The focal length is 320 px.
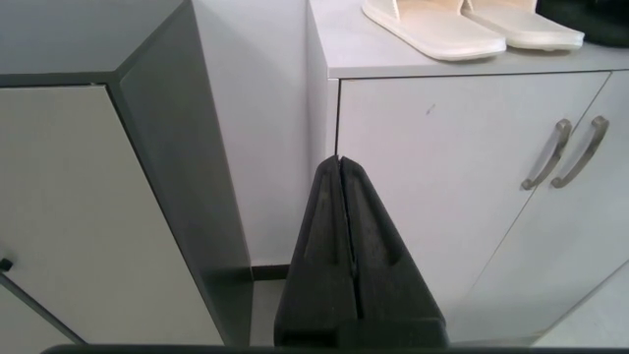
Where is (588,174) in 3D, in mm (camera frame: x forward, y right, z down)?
(343, 297, -9)

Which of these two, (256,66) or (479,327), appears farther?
(479,327)

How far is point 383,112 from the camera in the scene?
0.270 m

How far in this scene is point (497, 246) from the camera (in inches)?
16.75

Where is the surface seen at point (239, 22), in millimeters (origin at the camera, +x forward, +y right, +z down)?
(443, -105, -223)

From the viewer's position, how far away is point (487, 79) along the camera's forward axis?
258 millimetres

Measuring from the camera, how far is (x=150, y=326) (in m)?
0.508

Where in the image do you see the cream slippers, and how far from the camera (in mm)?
(472,24), 276 mm

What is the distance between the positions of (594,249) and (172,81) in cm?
60.0

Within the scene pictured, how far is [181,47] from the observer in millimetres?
382

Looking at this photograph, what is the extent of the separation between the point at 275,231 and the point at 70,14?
541 millimetres

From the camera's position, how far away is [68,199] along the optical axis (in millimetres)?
315

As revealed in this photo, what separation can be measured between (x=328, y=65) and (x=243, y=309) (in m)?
0.619

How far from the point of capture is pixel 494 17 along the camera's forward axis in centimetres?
29.0

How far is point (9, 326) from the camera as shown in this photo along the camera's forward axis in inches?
18.55

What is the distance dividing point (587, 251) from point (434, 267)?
222 millimetres

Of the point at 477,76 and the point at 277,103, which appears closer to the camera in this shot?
the point at 477,76

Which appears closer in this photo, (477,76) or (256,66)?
(477,76)
